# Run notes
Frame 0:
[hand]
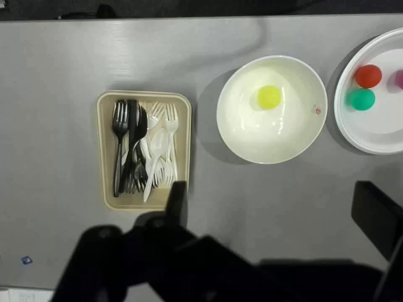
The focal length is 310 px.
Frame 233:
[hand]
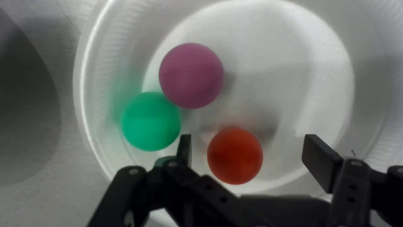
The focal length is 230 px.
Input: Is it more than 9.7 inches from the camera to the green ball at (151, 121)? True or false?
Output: False.
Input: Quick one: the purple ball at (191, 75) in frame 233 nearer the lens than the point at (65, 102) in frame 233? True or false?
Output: True.
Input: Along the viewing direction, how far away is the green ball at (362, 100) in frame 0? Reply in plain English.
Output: The green ball at (362, 100) in frame 0 appears at a camera distance of 20.9 inches.
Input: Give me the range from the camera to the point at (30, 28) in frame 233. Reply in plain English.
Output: The point at (30, 28) in frame 233 sits 6.1 inches from the camera.
